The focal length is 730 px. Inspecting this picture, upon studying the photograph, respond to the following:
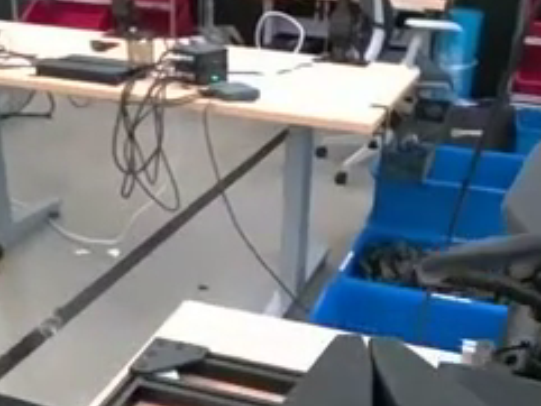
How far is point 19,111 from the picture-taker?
14.451 ft

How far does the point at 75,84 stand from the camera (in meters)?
2.07

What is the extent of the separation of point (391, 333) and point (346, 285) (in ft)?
0.63

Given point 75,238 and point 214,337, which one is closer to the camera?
point 214,337

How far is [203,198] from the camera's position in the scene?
130.66 inches

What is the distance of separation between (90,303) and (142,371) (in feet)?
6.00

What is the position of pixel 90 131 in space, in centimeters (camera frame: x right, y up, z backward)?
(-100.1, 39.4, -414.6)

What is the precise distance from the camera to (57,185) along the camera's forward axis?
134.18 inches

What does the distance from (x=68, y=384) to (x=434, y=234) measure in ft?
4.17

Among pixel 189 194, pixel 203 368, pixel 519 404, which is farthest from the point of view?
pixel 189 194

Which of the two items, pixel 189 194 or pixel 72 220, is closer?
pixel 72 220

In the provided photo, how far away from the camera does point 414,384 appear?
0.280 feet

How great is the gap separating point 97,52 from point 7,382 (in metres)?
1.05

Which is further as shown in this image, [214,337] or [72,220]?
[72,220]

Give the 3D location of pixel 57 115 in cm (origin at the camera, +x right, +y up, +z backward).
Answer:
(-125.6, 50.9, -439.1)

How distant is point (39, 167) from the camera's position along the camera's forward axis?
3.61m

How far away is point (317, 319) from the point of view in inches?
85.86

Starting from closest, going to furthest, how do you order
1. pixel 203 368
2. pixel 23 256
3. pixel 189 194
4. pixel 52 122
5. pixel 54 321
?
pixel 203 368 → pixel 54 321 → pixel 23 256 → pixel 189 194 → pixel 52 122

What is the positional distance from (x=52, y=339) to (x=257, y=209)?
120.1 cm

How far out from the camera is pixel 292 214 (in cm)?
237.0

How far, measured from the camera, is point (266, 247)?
2.89 metres

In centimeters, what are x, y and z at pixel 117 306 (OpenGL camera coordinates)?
(-51.0, -35.0, -244.5)

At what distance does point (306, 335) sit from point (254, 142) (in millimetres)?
3263
